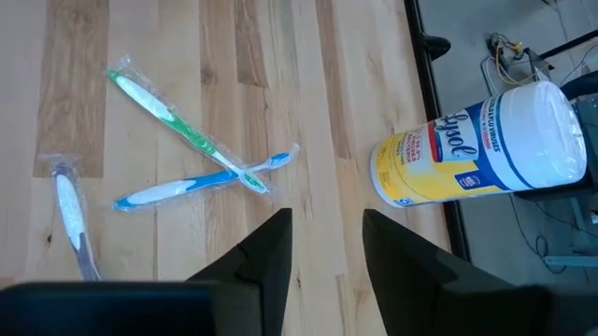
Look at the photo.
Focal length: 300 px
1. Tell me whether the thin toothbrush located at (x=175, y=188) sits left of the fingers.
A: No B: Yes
B
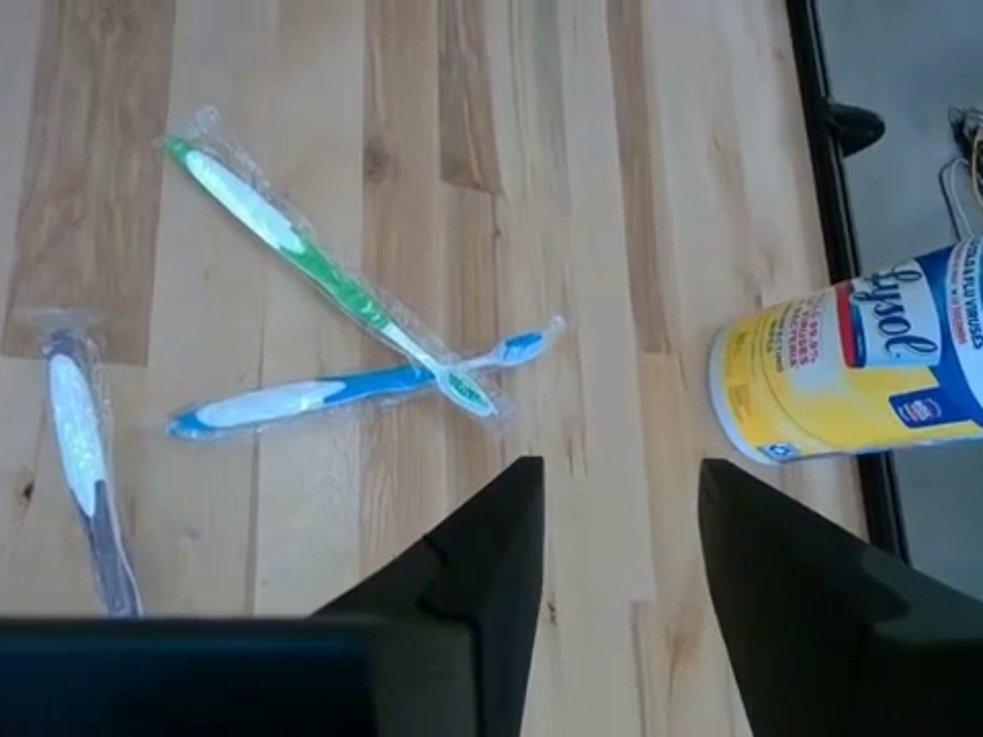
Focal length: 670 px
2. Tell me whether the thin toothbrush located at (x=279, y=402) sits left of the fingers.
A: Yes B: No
A
